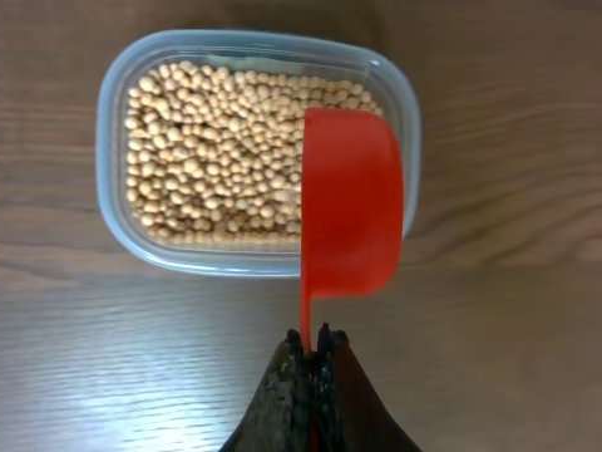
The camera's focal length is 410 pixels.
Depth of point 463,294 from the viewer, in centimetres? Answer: 31.0
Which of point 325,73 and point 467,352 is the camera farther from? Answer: point 467,352
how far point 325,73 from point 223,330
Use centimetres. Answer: 17.8
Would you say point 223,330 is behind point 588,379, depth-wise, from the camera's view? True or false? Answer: False
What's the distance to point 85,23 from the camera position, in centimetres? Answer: 24.6
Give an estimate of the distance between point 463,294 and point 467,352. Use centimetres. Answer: 4.6
